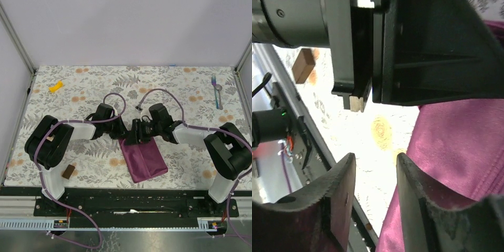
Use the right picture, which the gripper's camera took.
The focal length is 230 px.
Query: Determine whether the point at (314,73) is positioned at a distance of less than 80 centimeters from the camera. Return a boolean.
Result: true
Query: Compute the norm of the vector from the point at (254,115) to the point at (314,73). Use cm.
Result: roughly 15.4 centimeters
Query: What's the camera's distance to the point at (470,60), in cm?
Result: Estimated at 11.6 centimeters.
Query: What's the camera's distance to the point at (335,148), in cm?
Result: I'd estimate 33.7 centimeters.
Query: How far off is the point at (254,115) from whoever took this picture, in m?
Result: Somewhere near 0.415 meters.
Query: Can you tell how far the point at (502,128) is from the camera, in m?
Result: 0.151 meters from the camera.
